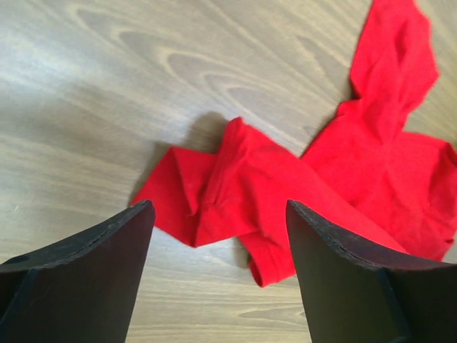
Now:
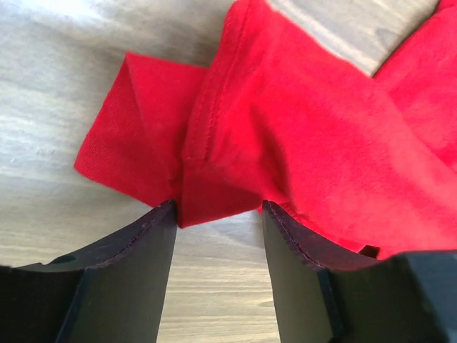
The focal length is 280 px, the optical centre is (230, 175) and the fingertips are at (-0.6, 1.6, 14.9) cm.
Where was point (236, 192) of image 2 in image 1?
[228, 222]
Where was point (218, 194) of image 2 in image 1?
[216, 225]
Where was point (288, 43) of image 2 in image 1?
[257, 143]
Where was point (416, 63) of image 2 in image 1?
[327, 145]
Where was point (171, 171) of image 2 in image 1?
[193, 211]
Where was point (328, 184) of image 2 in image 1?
[282, 217]
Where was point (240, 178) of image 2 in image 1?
[231, 214]
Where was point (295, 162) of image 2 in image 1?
[263, 204]
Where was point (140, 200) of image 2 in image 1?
[166, 230]
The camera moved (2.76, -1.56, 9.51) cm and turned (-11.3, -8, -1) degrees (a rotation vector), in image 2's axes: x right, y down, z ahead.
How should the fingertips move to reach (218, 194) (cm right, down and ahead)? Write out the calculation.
In image 1: (216, 225)
Lens distortion: small
With the camera's turn undone = (216, 225) rotated by (11.3, 8, 1) degrees = (255, 169)
Parallax in x = 255 - 218 = 37 px
Pixels from centre = 255 - 230 = 25 px
Depth = (focal length · move right - pixels from centre · move ahead) / parallax = (280 · 2.76 - 25 · 9.51) / 37 = (772.8 - 237.75) / 37 = 535.05 / 37 = 14.5 cm
Right of the camera = (x - centre x) · depth / focal length = (218 - 230) · 14.5 / 280 = -0.6 cm
Down from the camera = (y - centre y) · depth / focal length = (194 - 175) · 14.5 / 280 = 1.0 cm
Offset = (right, down, depth) - fingertips = (-0.6, 1.0, 14.5) - (-0.6, 1.6, 14.9) = (0.0, -0.6, -0.4) cm
Between the fingers? yes
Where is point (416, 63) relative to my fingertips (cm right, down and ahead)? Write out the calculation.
In image 1: (327, 145)
Lens distortion: small
With the camera's turn undone = (327, 145) rotated by (11.3, 8, 1) degrees = (380, 86)
Parallax in x = 380 - 416 = -36 px
Pixels from centre = 380 - 230 = 150 px
Depth = (focal length · move right - pixels from centre · move ahead) / parallax = (280 · 2.76 - 150 · 9.51) / (-36) = (772.8 - 1426.5) / (-36) = -653.7 / (-36) = 18.2 cm
Right of the camera ≈ 12.3 cm
Down from the camera ≈ -7.4 cm
Offset = (right, down, depth) - fingertips = (12.3, -7.4, 18.2) - (-0.6, 1.6, 14.9) = (12.9, -9.0, 3.3) cm
Between the fingers? no
